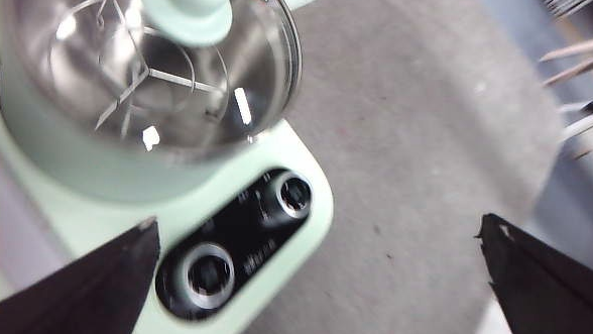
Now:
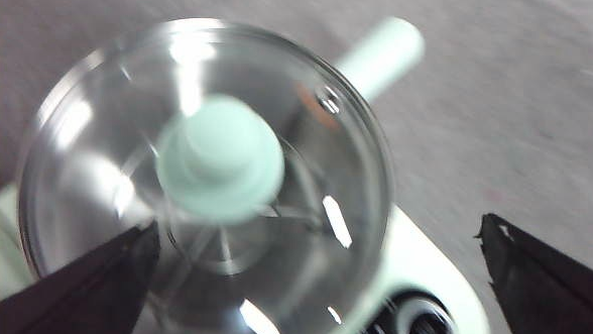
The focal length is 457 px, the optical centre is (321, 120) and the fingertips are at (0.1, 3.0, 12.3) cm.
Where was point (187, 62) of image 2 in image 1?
out of view
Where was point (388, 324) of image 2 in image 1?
[263, 188]
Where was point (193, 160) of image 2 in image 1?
out of view
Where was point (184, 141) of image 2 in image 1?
out of view
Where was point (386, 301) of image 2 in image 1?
[262, 172]
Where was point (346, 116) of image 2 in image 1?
[272, 11]
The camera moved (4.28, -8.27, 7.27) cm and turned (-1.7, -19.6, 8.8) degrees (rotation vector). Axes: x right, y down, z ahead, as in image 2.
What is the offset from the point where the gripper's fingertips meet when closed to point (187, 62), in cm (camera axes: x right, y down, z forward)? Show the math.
Match in image 1: out of view, so can't triangulate
Depth: about 22.5 cm
Right of the camera = (x - centre x) * depth / focal length = (187 - 321) * 22.5 / 457 = -6.6 cm
Down from the camera = (y - centre y) * depth / focal length = (62 - 120) * 22.5 / 457 = -2.9 cm
From the fingertips = (right, down, depth) - fingertips = (-6.6, -2.9, 22.5) - (0.1, 3.0, 12.3) = (-6.7, -5.9, 10.2) cm
Between the fingers? no
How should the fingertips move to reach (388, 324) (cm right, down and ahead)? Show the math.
Match in image 1: (263, 188)
Lens distortion: small
Corrected for the turn = (263, 188) rotated by (1.7, 19.6, -8.8) degrees = (431, 171)
Shift in y = 171 - 324 = -153 px
Pixels from centre = 171 - 120 = 51 px
Depth = (focal length * move down - pixels from centre * move ahead) / shift = (457 * (-8.27) - 51 * 7.27) / (-153) = (-3779.39 - 370.77) / (-153) = -4150.16 / (-153) = 27.1 cm
Right of the camera = (x - centre x) * depth / focal length = (388 - 321) * 27.1 / 457 = 4.0 cm
Down from the camera = (y - centre y) * depth / focal length = (324 - 120) * 27.1 / 457 = 12.1 cm
From the fingertips = (right, down, depth) - fingertips = (4.0, 12.1, 27.1) - (0.1, 3.0, 12.3) = (3.9, 9.1, 14.8) cm
Between the fingers? no
